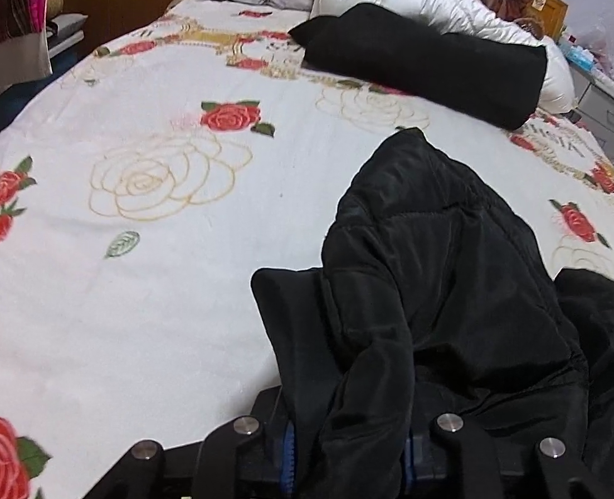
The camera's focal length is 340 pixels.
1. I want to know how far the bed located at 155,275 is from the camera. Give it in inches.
10.7 inches
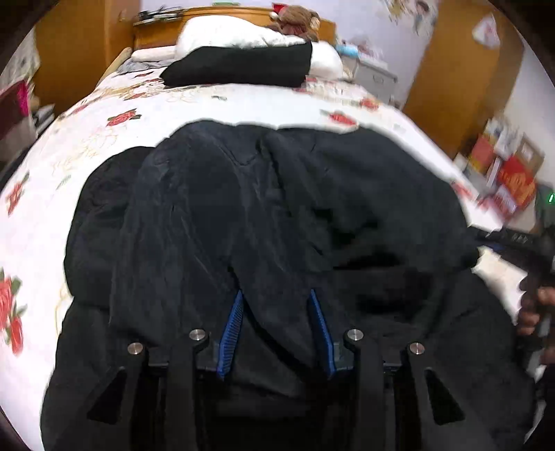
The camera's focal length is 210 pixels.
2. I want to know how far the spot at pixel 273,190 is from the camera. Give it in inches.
5.7 inches
